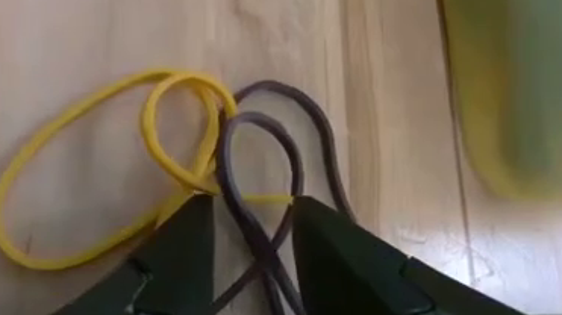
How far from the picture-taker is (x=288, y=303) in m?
0.12

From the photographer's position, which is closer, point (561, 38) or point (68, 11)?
point (68, 11)

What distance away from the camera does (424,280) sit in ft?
0.24

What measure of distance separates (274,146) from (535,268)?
0.338ft

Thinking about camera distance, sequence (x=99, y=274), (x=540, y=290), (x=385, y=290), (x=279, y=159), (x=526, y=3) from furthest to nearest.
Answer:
(x=540, y=290) > (x=526, y=3) > (x=279, y=159) > (x=99, y=274) > (x=385, y=290)

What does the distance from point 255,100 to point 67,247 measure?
57mm

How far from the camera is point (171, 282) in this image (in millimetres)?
66

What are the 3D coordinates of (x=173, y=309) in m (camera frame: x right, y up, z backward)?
(-0.013, -0.019, -0.060)

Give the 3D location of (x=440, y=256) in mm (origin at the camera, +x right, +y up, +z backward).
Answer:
(45, -28, -149)

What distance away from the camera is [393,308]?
0.07m

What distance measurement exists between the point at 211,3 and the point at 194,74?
0.87 inches

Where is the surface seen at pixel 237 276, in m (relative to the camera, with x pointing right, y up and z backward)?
(-0.010, -0.027, -0.111)

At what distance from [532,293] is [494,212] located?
0.091 feet

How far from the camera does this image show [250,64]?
12.6 cm

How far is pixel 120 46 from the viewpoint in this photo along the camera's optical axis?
0.350ft

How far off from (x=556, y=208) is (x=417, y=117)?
0.07 meters

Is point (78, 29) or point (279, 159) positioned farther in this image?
point (279, 159)

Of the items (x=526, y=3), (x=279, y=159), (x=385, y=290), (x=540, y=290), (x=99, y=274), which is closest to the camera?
(x=385, y=290)

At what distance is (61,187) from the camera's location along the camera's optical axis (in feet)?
0.31

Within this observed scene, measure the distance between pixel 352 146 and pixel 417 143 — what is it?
0.084ft

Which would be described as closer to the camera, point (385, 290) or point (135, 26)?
point (385, 290)

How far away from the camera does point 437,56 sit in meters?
0.17

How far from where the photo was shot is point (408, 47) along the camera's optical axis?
162 millimetres
